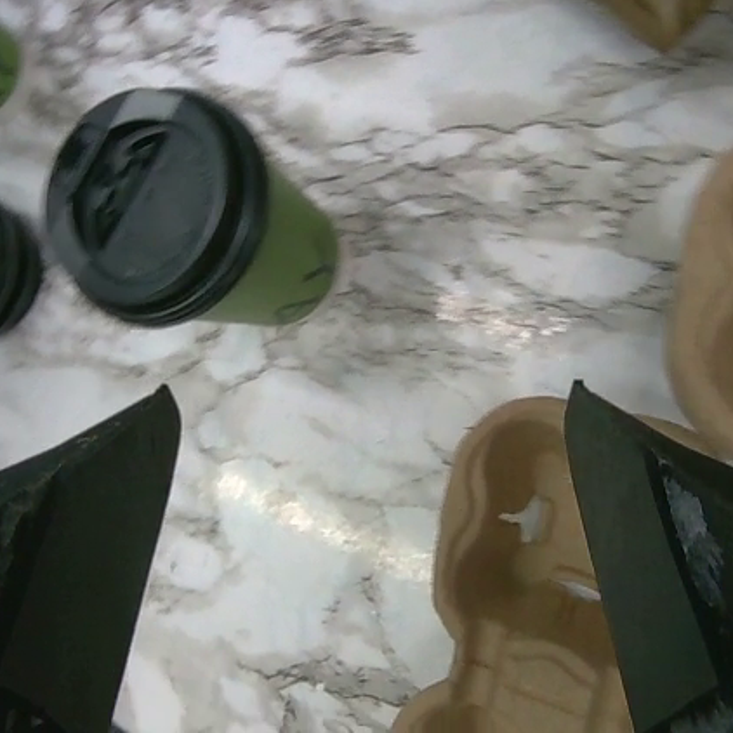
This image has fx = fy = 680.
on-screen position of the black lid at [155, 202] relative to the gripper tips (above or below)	above
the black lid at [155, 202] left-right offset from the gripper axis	7.9 cm to the left
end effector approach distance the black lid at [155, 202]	10.6 cm
